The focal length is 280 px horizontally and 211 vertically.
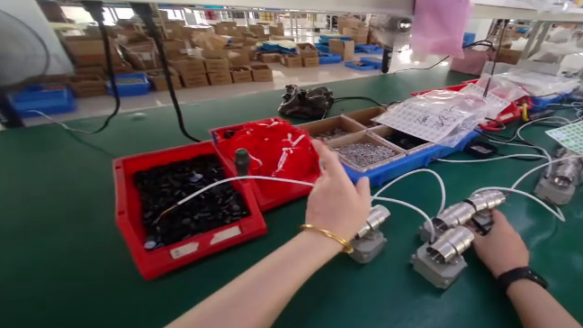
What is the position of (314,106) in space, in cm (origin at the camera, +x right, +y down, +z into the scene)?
(7.8, -25.2, 92.2)

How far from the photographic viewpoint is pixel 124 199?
0.486 m

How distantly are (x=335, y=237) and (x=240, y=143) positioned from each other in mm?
343

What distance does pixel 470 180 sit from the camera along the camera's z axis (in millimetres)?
712

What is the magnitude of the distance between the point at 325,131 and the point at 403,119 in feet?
0.710

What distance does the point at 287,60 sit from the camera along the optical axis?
468.5 cm

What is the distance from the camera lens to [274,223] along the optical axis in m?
0.555

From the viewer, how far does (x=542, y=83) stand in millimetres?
899

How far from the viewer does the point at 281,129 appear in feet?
1.993

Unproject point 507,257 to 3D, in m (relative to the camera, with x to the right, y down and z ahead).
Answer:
(0.300, 0.178, 0.354)

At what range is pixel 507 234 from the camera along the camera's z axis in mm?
380

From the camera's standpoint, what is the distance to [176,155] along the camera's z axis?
2.007 ft

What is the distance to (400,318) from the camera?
1.309ft

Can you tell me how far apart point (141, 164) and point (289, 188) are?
0.881 feet

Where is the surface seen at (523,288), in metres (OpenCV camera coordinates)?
(0.284, 0.209, 0.314)
